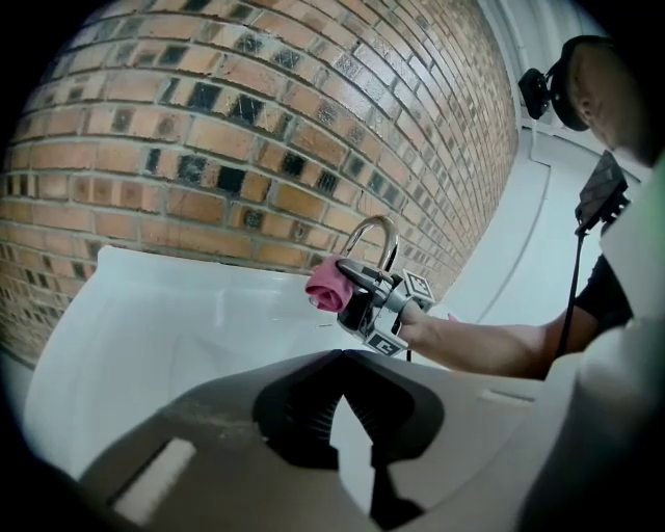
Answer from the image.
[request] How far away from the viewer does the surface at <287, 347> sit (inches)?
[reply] 11.0
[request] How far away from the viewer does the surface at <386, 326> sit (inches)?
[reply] 8.8
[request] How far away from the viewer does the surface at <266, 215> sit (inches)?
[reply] 11.7
